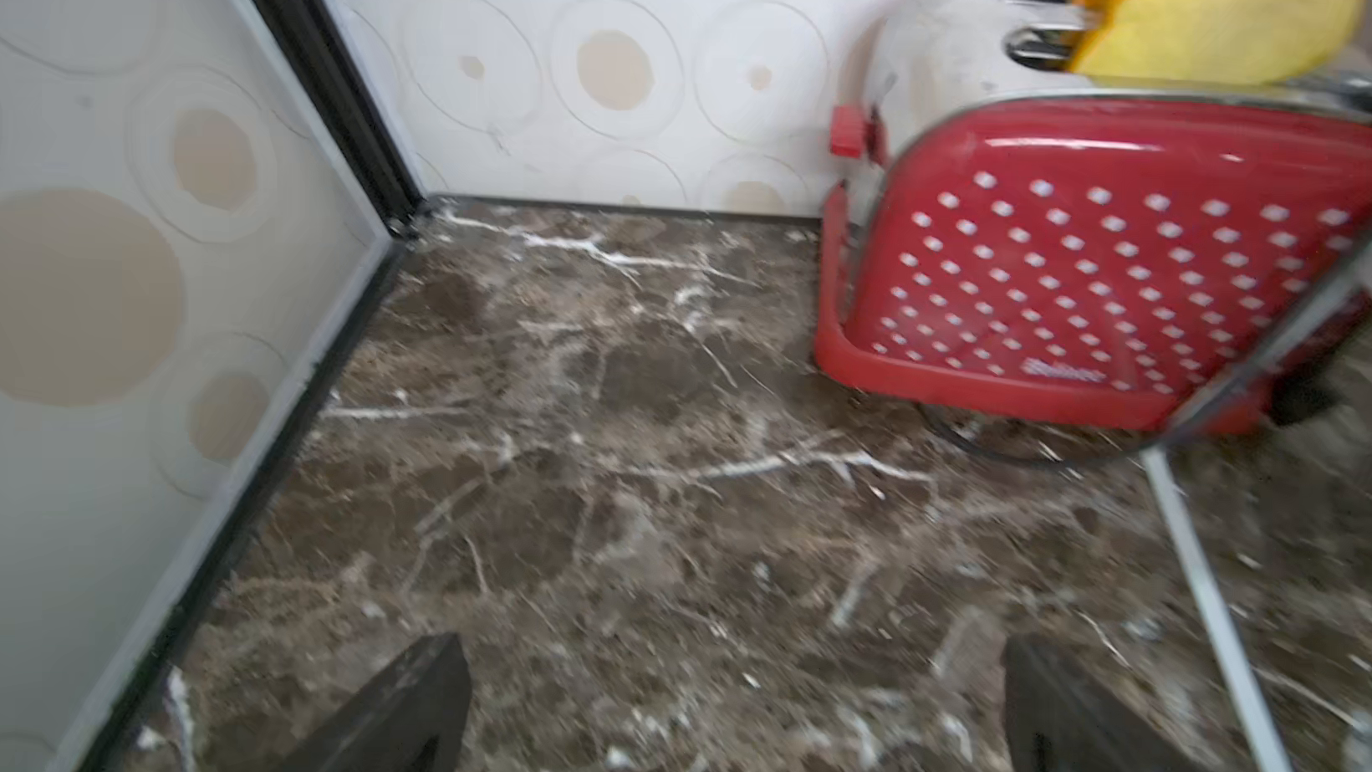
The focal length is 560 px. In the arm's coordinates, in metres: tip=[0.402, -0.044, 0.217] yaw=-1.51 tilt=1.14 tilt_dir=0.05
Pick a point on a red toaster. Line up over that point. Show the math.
Red toaster: pixel (1109, 277)
Where the gripper would land: (719, 762)
Gap right in the image ≈ 0.184 m
Gap up in the image ≈ 0.171 m
Image right, in the arm's axes = (cos(yaw), sin(yaw)) = (cos(-1.51), sin(-1.51)) = (0.061, -0.998)
Image up, in the arm's axes = (-sin(yaw), cos(yaw)) = (0.998, 0.061)
Move = gap right × image right + gap up × image up = 0.184 × (0.061, -0.998) + 0.171 × (0.998, 0.061) = (0.182, -0.173) m
Goal = tip + move = (0.402, -0.044) + (0.182, -0.173) = (0.584, -0.217) m
Length of the move = √(0.182² + (-0.173)²) = 0.251 m
Lined up before moving (within 0.02 m)? 0.251 ≥ 0.02, so no
